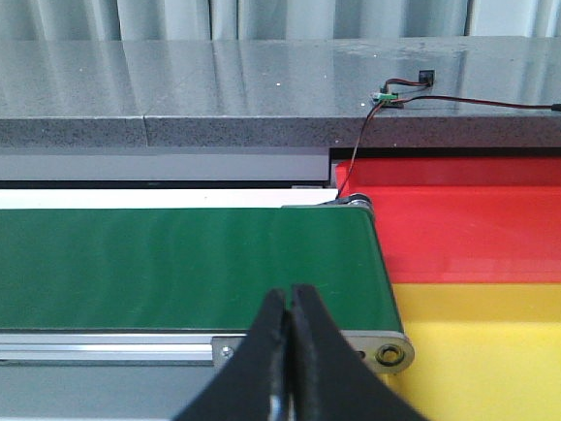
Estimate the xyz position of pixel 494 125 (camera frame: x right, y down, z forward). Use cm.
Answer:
(24.3, -9.6, 54.0)

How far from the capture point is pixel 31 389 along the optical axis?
12.11 inches

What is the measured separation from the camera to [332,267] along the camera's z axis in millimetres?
329

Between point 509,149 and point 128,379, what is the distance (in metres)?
0.49

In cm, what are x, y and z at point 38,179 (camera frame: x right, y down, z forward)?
(-31.3, -4.0, 62.4)

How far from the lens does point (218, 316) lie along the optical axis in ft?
0.95

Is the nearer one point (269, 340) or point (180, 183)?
point (269, 340)

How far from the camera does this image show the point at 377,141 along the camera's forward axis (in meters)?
0.56

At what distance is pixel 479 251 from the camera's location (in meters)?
0.46

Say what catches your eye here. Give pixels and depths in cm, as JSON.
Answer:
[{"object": "red tray", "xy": [483, 226], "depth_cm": 50.2}, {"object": "small wired sensor", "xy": [390, 94], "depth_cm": 56.7}, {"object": "yellow tray", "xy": [502, 360], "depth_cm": 33.9}]

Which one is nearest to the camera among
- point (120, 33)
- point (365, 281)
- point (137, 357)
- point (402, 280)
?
point (137, 357)

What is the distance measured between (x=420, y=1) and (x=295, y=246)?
941 millimetres

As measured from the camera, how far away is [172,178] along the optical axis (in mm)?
615

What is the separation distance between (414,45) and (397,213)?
60.4 centimetres

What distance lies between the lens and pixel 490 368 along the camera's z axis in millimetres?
333

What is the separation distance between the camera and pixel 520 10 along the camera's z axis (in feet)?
3.43

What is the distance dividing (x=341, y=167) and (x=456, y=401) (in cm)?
32.0

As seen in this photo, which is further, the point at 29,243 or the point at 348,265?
the point at 29,243
